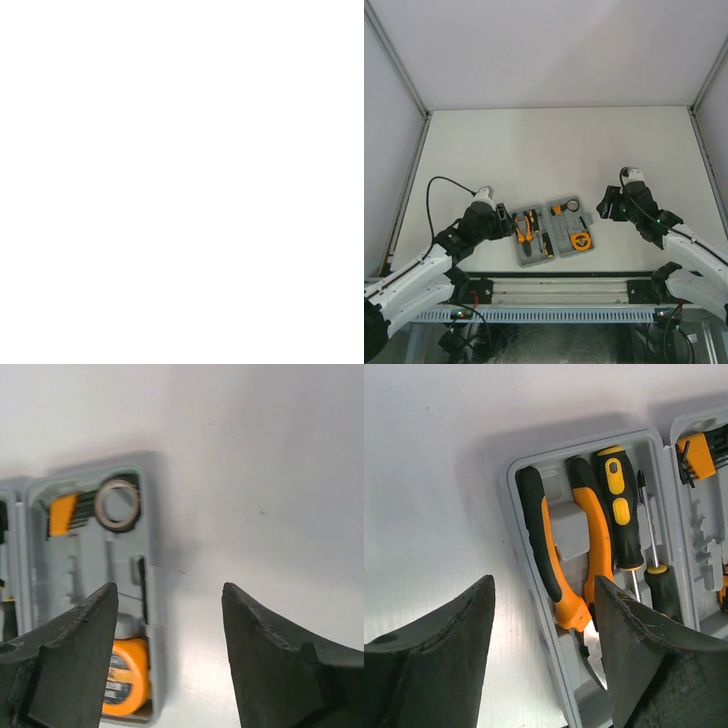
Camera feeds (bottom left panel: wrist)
The distance separating the case seen at (x=91, y=561) from the fingertips is 4.8 in.
For alignment with the tape measure seen at (x=124, y=675), the direction of travel is left.
